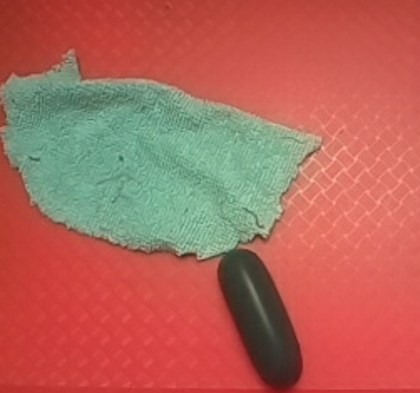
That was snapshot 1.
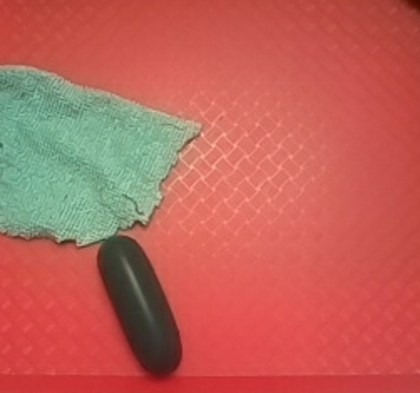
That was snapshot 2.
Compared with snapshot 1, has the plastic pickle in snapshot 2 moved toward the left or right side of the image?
left
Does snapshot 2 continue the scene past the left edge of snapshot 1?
no
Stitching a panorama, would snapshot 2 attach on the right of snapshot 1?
yes
